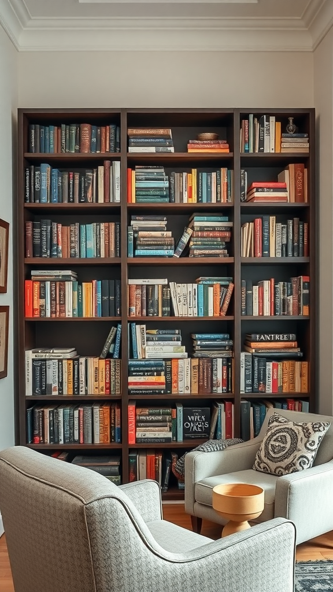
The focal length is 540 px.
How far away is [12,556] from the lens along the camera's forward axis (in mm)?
1646

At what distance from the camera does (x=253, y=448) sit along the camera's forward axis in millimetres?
3104

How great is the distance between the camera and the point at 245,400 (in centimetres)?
365

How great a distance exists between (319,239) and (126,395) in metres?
1.59

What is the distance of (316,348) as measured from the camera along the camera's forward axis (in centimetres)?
351

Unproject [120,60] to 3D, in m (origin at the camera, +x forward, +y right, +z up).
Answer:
(3.70, -0.31, 1.61)

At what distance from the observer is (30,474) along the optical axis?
4.98 ft

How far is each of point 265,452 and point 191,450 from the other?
0.78m

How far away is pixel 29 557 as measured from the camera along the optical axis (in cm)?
151

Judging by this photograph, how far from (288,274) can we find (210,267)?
0.55 m

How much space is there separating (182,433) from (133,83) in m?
2.37

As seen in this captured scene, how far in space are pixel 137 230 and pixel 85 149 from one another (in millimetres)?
612

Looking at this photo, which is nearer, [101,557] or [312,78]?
[101,557]

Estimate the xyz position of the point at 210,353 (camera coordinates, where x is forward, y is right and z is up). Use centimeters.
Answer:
(351, 28, -37)

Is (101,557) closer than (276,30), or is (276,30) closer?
(101,557)

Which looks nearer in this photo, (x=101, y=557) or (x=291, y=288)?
(x=101, y=557)

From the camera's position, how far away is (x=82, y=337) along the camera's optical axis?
3.76 meters

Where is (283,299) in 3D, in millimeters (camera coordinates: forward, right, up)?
(3527, 761, -24)

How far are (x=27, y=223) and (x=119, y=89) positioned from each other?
114cm

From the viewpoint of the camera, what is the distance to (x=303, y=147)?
137 inches

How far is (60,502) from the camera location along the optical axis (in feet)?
4.44
